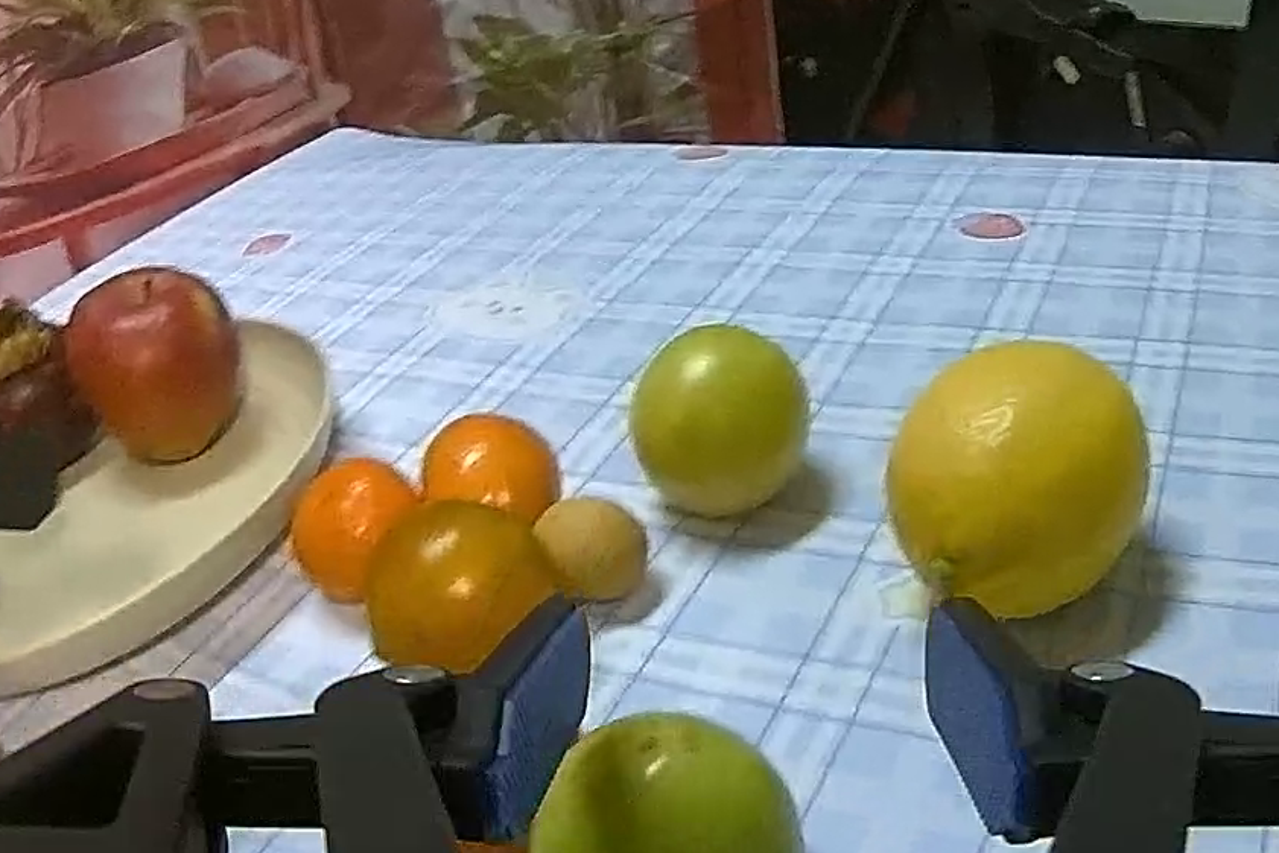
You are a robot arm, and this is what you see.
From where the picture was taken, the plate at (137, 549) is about 309 mm away.
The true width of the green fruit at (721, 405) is 45 mm.
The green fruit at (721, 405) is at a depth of 278 mm.
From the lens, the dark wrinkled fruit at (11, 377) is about 329 mm away.
